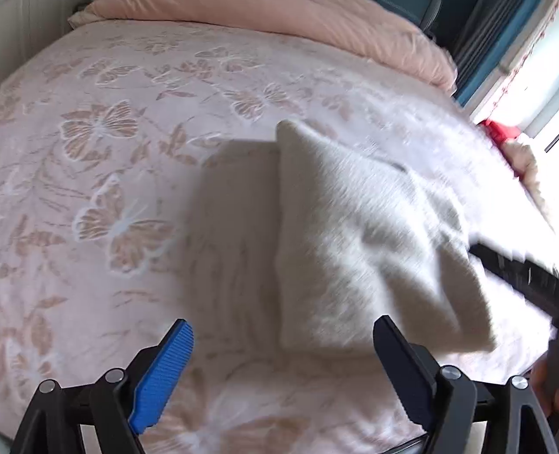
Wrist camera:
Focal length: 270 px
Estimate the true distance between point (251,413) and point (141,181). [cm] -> 24.5
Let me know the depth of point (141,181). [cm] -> 25.5
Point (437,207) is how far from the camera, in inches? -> 10.9
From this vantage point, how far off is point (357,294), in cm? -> 18.3
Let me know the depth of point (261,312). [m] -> 0.216
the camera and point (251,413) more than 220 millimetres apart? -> No
